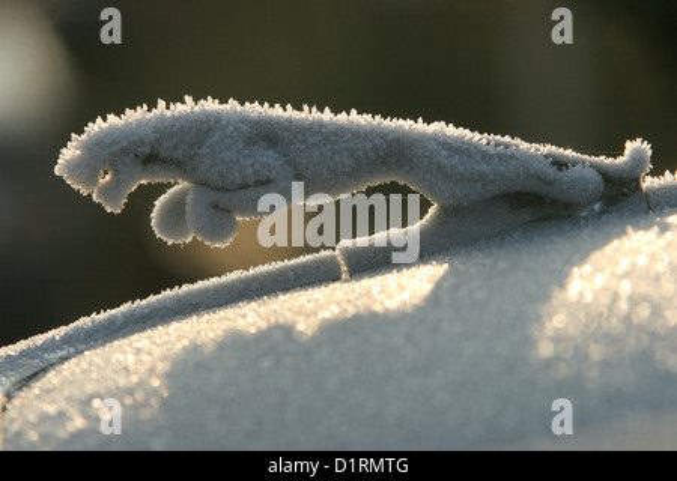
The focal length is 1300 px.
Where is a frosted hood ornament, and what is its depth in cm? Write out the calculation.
Position in the image: (336, 166)
Edge pixels: (60, 157), (638, 184)
Size in pixels = sqrt((638 - 60)^2 + (184 - 157)^2) = 579 px
Actual size ≈ 17.5 cm
Depth = focal length * actual size / size in pixels = 1300 * 17.5 / 579 = 39.3 cm
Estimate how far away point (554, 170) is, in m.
0.402
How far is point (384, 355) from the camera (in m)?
0.328
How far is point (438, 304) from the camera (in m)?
0.351
